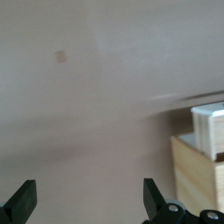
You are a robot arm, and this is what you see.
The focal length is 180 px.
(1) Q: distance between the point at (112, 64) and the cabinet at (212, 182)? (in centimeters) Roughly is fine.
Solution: Around 36 cm, point to point.
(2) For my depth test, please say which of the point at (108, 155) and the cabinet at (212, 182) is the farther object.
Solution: Looks like the point at (108, 155).
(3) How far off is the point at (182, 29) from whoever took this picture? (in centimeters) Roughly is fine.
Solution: The point at (182, 29) sits about 50 cm away.
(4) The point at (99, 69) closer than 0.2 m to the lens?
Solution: no
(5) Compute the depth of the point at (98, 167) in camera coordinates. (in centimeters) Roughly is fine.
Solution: Depth: 54 cm.
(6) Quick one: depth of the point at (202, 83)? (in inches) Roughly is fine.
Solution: 21 in from the camera.
